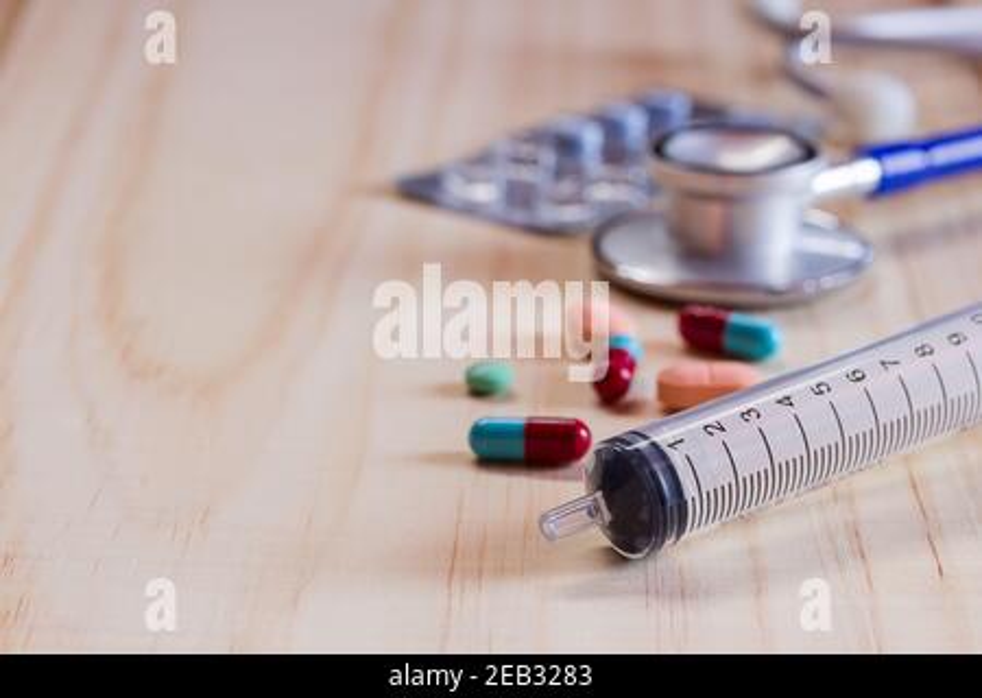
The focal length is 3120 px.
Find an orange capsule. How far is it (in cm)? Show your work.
Location: (701, 382)
Endpoints: (657, 391), (758, 371)
Size in pixels = √((758 − 657)² + (391 − 371)²) = 103 px
Actual size ≈ 1.6 cm
Depth = focal length × actual size / size in pixels = 3120 × 1.6 / 103 = 48.5 cm
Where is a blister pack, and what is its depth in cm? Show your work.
Location: (564, 164)
Endpoints: (406, 195), (756, 116)
Size in pixels = √((756 − 406)² + (195 − 116)²) = 359 px
Actual size ≈ 6.6 cm
Depth = focal length × actual size / size in pixels = 3120 × 6.6 / 359 = 57.4 cm
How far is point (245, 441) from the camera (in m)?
0.463
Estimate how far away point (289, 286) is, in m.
0.522
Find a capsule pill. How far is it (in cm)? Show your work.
Location: (529, 439)
Endpoints: (468, 439), (590, 439)
Size in pixels = 590 − 468 = 122 px
Actual size ≈ 1.8 cm
Depth = focal length × actual size / size in pixels = 3120 × 1.8 / 122 = 46.0 cm
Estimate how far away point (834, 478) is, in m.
0.451
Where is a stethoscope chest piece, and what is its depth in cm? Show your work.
Location: (727, 275)
Endpoints: (596, 260), (865, 267)
Size in pixels = √((865 − 596)² + (267 − 260)²) = 269 px
Actual size ≈ 4.5 cm
Depth = focal length × actual size / size in pixels = 3120 × 4.5 / 269 = 52.2 cm
